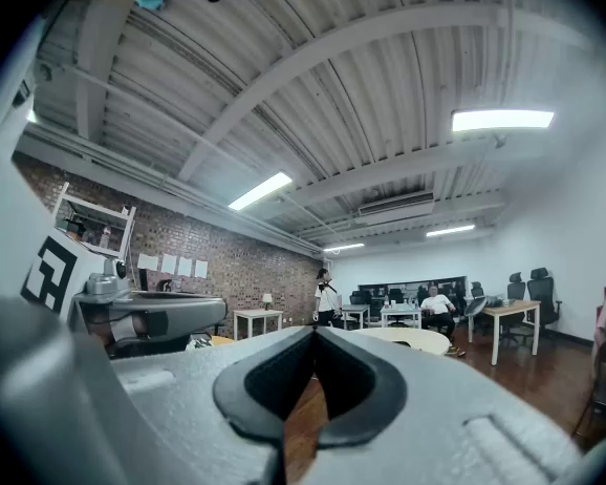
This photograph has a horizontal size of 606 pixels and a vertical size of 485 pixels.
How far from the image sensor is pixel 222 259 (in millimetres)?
2926

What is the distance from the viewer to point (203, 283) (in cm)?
253.6

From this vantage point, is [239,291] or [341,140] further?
[239,291]

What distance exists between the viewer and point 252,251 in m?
3.537

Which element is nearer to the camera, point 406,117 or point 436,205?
point 406,117

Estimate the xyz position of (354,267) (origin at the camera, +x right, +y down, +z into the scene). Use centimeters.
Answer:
(185.1, 88.1, 540.4)

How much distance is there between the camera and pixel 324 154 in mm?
2073

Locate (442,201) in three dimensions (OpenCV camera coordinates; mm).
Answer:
(3076, -959, 2700)

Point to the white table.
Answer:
(409, 338)

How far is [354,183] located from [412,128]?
3.532ft

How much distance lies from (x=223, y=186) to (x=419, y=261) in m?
5.530

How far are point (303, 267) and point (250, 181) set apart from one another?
10.519ft

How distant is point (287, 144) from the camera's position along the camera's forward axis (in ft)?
6.162

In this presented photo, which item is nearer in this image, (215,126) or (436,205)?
(215,126)

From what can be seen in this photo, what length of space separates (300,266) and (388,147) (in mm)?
3923

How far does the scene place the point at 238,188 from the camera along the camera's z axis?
9.024ft

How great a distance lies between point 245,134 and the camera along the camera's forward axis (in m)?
1.743

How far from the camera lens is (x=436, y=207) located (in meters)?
2.773
